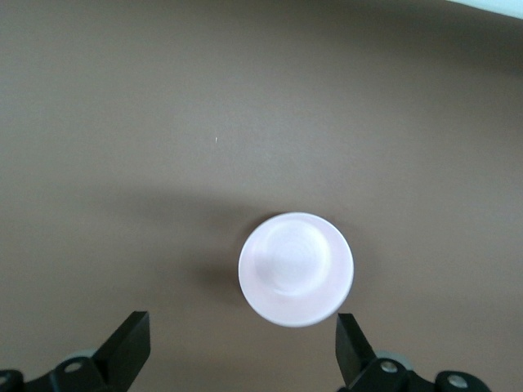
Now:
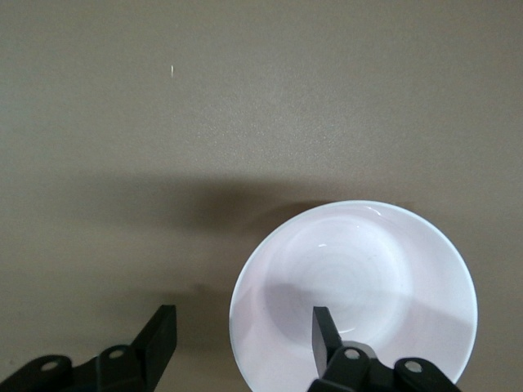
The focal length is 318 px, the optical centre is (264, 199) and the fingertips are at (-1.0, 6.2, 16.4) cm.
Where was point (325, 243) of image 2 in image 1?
[287, 235]
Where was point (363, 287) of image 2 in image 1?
[306, 258]
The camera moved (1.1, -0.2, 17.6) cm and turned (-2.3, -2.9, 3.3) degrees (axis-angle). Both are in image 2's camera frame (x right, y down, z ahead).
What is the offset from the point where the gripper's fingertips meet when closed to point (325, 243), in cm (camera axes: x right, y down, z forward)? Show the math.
In image 1: (287, 235)
Lens distortion: small
Without the rotation = (287, 235) rotated by (2.3, 2.9, -3.3) degrees = (305, 220)
Parallax in y = 220 − 243 = -23 px
Pixels from centre = 220 − 199 = 21 px
Depth = (focal length × move down − pixels from centre × move ahead) / parallax = (318 × (-0.2) − 21 × 17.6) / (-23) = (-63.6 − 369.6) / (-23) = -433.2 / (-23) = 18.8 cm
Right of the camera = (x − centre x) × depth / focal length = (325 − 264) × 18.8 / 318 = 3.6 cm
Down from the camera = (y − centre y) × depth / focal length = (243 − 199) × 18.8 / 318 = 2.6 cm
Offset = (right, down, depth) − fingertips = (3.6, 2.6, 18.8) − (-1.0, 6.2, 16.4) = (4.6, -3.6, 2.4) cm
Between the fingers? no
